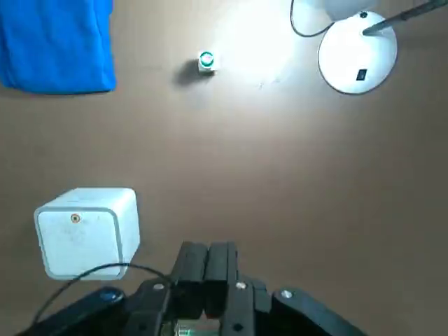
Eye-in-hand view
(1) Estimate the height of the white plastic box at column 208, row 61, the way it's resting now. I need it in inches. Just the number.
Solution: 2.9
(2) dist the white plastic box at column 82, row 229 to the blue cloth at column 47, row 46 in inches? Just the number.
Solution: 12.9
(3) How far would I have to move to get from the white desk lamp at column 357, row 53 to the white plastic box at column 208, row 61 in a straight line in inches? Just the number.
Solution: 10.8
